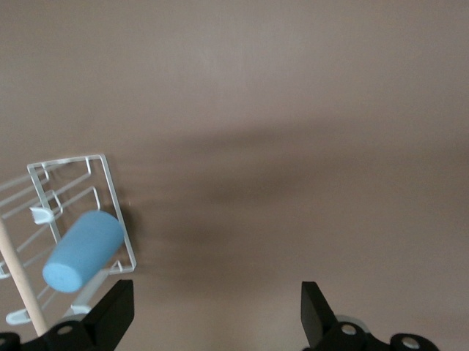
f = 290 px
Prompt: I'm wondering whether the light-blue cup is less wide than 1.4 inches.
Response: no

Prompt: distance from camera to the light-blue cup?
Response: 16.6 inches

